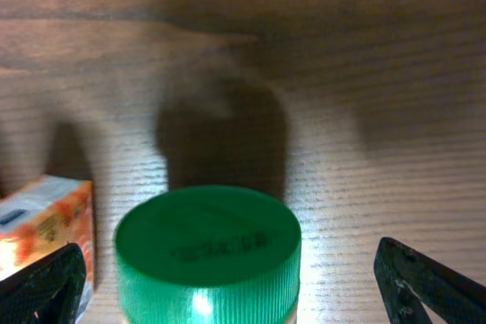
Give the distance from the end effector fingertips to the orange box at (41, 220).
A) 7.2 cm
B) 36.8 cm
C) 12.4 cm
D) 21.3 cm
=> A
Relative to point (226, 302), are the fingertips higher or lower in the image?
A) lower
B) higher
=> B
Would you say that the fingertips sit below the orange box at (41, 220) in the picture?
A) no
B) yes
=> B
